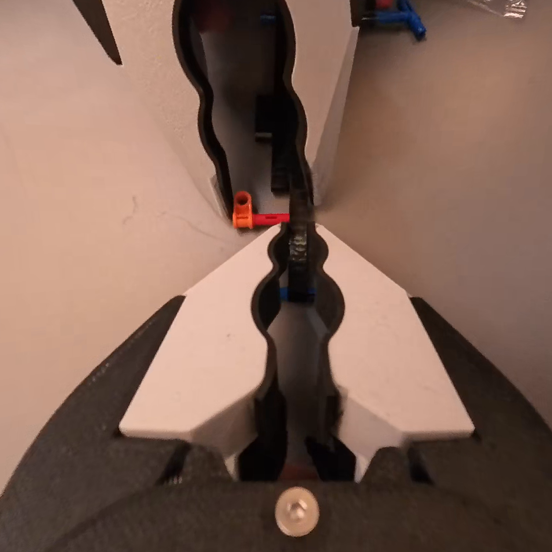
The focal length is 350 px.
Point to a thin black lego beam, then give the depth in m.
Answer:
(297, 254), 0.145 m

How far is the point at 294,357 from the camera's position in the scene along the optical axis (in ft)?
0.472

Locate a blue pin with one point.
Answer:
(286,292)

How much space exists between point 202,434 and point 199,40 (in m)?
0.152

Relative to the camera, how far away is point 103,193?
163 millimetres

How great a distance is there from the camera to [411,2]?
17.3 cm

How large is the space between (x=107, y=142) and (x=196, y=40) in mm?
62

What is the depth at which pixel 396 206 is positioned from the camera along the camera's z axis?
0.504 feet

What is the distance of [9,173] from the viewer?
167 mm

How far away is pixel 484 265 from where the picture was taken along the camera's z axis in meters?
0.146

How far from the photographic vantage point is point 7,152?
0.556ft

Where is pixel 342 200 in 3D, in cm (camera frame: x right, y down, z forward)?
(3.1, -3.4, 15.6)

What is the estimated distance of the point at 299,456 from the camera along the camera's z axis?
0.137m

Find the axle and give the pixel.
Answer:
(270,218)

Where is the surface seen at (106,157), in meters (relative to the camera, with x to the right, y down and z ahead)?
(-0.077, -0.055, 0.166)

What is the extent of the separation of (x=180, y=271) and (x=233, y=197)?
4.0 centimetres

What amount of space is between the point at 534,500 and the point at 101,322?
0.490 feet
